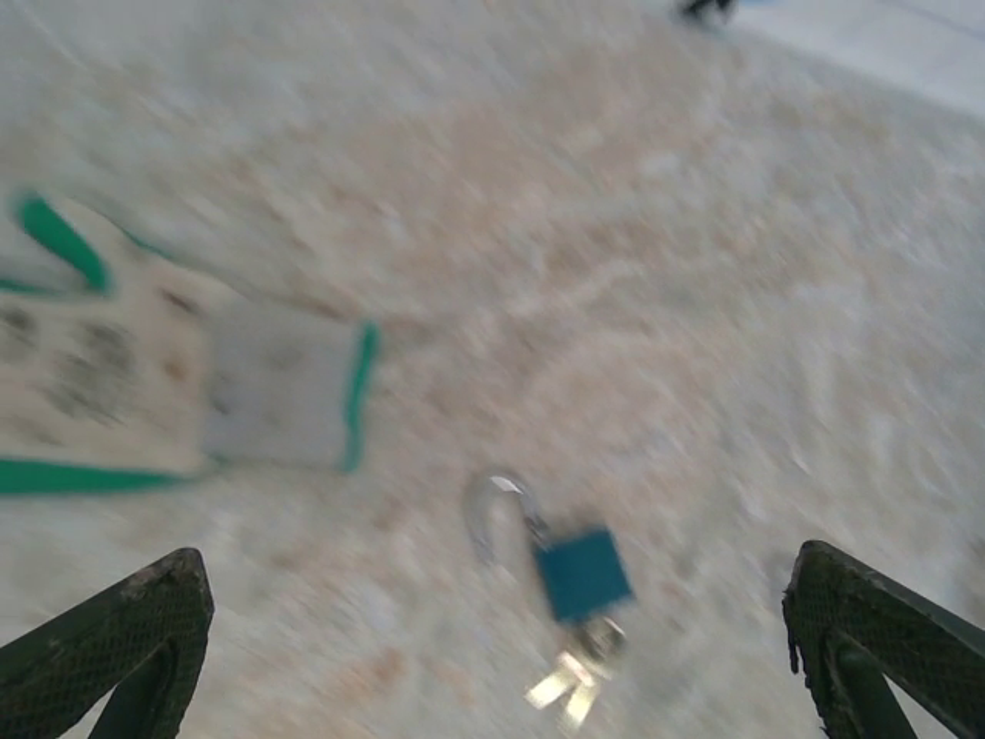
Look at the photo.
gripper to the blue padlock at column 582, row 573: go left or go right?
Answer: right
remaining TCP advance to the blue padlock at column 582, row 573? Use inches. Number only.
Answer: 5.0
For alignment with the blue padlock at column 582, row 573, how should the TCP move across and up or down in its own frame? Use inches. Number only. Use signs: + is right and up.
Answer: (1.5, -5.0)
